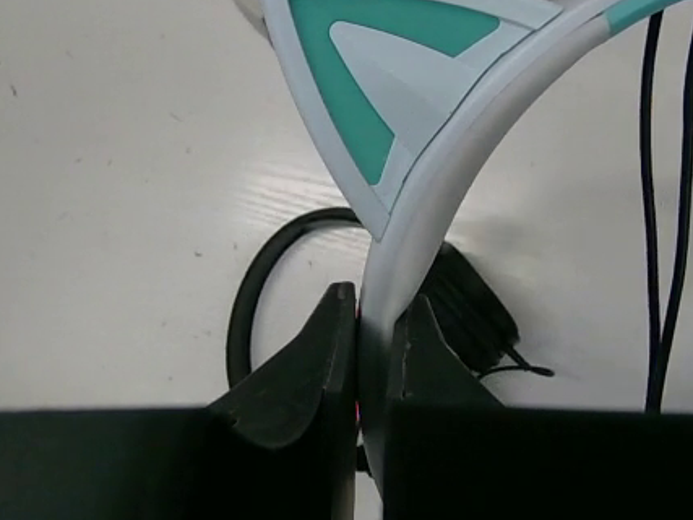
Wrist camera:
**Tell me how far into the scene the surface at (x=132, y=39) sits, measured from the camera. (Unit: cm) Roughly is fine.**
44cm

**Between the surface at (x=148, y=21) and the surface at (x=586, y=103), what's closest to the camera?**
The surface at (x=586, y=103)

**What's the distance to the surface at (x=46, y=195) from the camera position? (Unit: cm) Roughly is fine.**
45cm

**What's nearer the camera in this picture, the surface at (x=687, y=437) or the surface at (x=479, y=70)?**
The surface at (x=687, y=437)

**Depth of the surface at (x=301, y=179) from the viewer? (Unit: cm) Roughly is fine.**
41cm

